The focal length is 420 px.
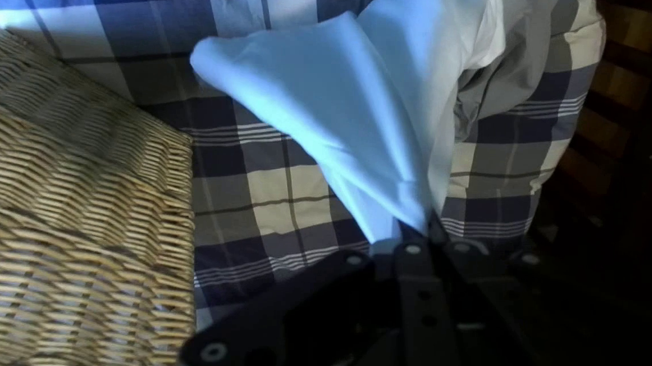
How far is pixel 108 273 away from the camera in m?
0.426

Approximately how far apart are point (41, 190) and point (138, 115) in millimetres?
264

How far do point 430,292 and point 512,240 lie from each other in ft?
3.344

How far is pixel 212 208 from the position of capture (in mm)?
818

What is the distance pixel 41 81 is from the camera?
56.4 centimetres

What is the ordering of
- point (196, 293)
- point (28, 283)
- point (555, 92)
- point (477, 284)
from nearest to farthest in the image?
point (477, 284), point (28, 283), point (555, 92), point (196, 293)

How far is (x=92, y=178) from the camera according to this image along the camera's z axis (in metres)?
0.497

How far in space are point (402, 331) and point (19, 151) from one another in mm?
499

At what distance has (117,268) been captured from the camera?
0.437 metres

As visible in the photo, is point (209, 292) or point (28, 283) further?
point (209, 292)

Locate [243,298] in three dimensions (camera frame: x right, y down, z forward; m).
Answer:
(-0.184, 0.259, 0.937)

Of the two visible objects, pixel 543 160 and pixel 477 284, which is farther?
pixel 543 160

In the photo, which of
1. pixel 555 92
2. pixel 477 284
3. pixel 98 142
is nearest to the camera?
pixel 477 284

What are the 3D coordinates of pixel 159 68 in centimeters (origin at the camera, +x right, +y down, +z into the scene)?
(-26.0, -17.9, 66.4)

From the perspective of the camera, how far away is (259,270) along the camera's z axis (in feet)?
2.995

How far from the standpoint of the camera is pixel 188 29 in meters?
0.639

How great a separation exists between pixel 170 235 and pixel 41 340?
20.1 centimetres

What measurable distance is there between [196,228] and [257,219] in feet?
0.399

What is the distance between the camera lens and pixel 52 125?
0.514 meters

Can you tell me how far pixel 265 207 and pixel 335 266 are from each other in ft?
2.415

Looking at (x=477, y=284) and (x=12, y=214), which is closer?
(x=477, y=284)

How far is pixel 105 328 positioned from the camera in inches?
15.18

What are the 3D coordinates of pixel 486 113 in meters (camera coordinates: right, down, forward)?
(0.282, -0.122, 0.735)
